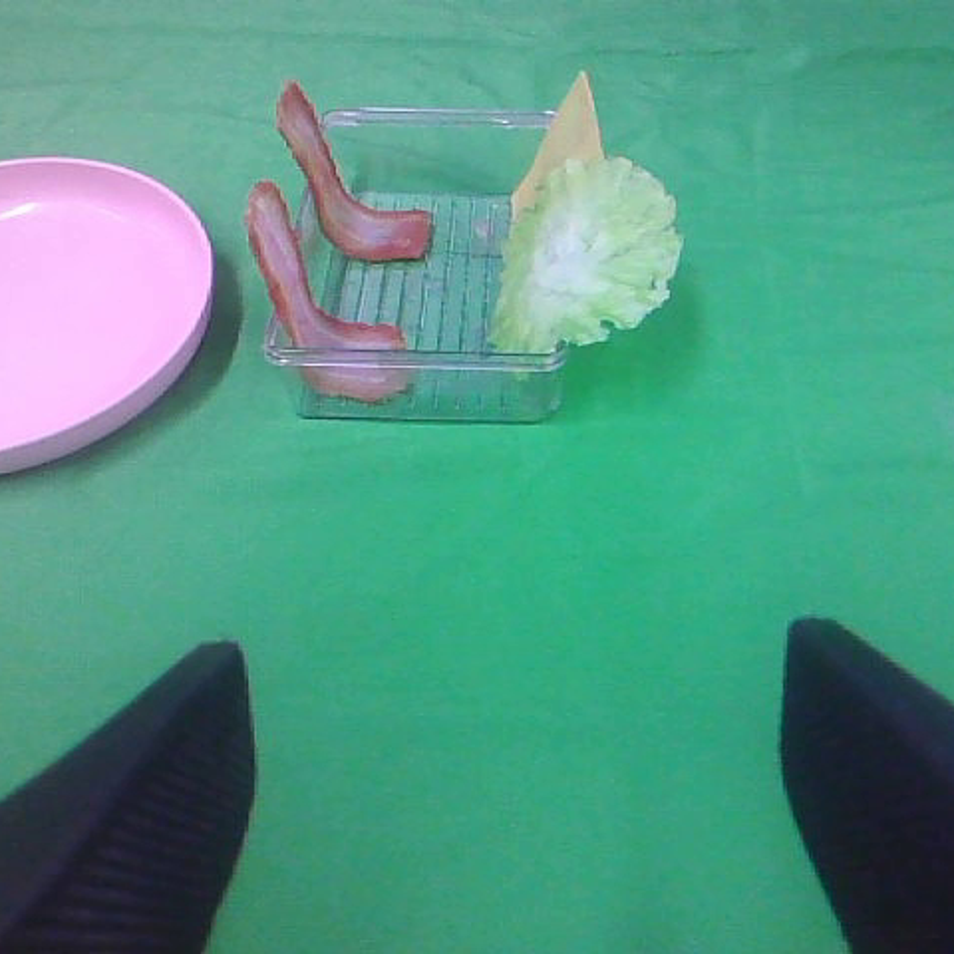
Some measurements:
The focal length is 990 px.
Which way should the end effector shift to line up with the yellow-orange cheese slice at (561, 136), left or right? right
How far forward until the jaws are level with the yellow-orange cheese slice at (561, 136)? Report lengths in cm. 42 cm
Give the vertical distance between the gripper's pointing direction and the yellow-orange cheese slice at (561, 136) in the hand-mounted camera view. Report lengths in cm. up: 4 cm
